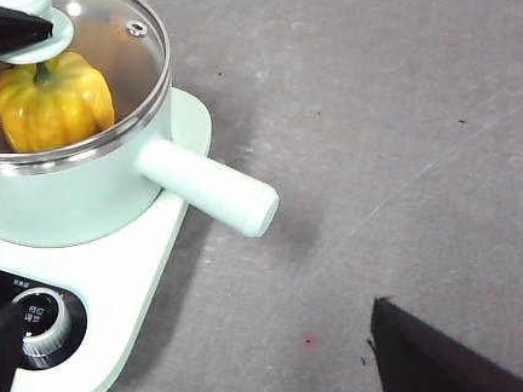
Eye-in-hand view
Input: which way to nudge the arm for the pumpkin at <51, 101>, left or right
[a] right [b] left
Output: b
